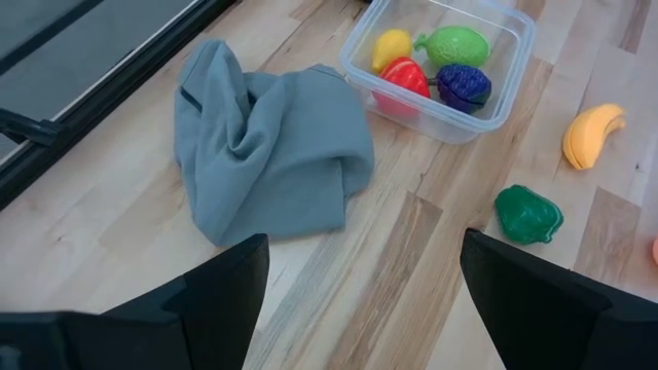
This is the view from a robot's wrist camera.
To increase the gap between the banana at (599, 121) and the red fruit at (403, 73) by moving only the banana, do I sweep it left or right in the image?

right

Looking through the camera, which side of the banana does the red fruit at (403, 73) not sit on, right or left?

right

